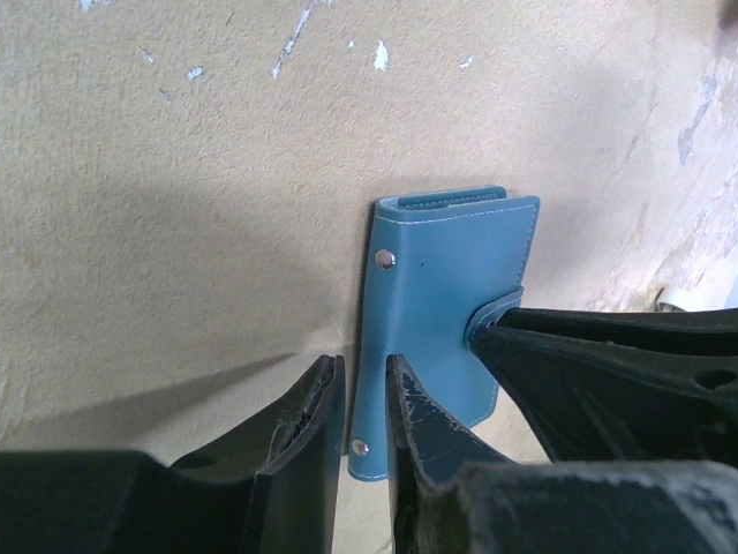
Q1. Work out how far the spot at column 160, row 275 is from the camera's viewpoint. Report lengths in millimetres.
A1. Its depth is about 120 mm.

Q2. Between the spot at column 43, row 316 and the spot at column 195, row 364, what's closest to the camera?
A2. The spot at column 43, row 316, it seems.

Q3. From the viewpoint of this shot, is the spot at column 209, row 405 under 200 mm away? Yes or no?
A3. Yes

Q4. Next, the distance between the spot at column 195, row 364 and the spot at column 126, row 427. Report lengths in millimetres.
A4. I'd say 23 mm.

Q5. Let me know the depth of the spot at column 723, row 390. Report lengths in millimetres.
A5. 118 mm, roughly.

Q6. Let me know the depth of the spot at column 540, row 106. Report lengths in millimetres.
A6. Roughly 196 mm.

Q7. Give the depth of the spot at column 126, row 427 relative to the camera. Report lengths in millimetres.
A7. Somewhere near 128 mm.

Q8. what is distance between the spot at column 723, row 390 and the spot at column 160, row 275
Report lengths in millimetres.
A8. About 141 mm, straight-line.

